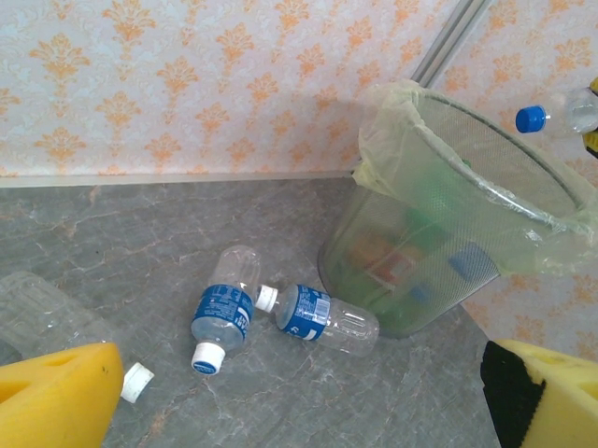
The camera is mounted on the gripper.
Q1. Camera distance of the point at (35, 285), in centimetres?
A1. About 33.8 cm.

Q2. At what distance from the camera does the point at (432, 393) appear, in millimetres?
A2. About 511 mm.

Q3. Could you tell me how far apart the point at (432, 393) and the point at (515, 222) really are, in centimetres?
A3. About 28.2 cm.

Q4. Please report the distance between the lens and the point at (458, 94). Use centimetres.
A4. About 72.2 cm.

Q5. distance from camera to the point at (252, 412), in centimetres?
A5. About 39.5 cm.

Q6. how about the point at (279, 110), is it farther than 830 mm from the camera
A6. No.

